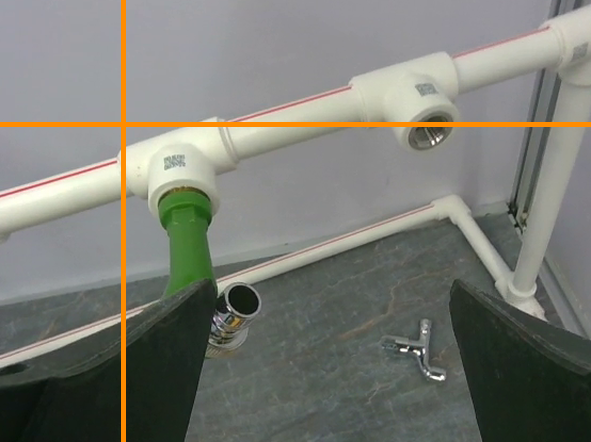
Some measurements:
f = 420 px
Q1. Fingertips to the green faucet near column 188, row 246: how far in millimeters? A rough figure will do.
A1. 86 mm

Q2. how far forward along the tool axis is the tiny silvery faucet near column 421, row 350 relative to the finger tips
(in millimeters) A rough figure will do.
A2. 147 mm

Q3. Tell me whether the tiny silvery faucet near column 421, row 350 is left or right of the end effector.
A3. Right

